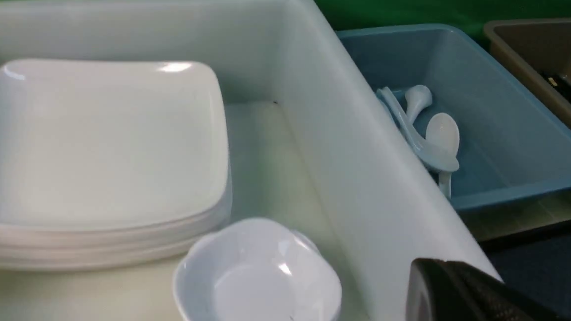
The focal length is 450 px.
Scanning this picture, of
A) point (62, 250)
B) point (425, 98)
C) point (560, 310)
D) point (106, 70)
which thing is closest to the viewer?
point (62, 250)

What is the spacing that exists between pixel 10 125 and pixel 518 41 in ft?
2.21

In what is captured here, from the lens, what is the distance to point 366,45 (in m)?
0.60

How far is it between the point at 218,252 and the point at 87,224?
109mm

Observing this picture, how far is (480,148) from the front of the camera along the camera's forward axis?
593mm

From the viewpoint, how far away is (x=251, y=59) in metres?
0.56

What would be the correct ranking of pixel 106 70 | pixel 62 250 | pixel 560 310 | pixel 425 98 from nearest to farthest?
pixel 62 250
pixel 560 310
pixel 106 70
pixel 425 98

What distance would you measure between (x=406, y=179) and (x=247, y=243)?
0.15m

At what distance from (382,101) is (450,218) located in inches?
11.97

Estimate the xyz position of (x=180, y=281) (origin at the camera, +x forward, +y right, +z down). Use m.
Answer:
(0.351, -0.083, 0.096)

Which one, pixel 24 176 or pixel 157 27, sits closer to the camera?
pixel 24 176

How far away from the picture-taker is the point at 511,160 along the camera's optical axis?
22.02 inches

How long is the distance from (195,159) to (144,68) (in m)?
0.15

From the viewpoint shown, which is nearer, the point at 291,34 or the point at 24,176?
the point at 24,176

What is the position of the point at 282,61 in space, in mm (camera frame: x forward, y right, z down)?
(560, -4, -123)

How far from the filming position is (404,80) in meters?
0.65

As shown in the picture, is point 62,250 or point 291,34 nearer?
point 62,250

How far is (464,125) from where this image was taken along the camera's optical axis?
62.1 cm

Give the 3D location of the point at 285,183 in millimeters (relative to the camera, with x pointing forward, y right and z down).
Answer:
(506, 1, 26)

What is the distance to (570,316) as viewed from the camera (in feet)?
1.40

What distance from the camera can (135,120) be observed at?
0.46m

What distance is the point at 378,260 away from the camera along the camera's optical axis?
389 millimetres

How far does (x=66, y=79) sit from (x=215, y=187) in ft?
0.73
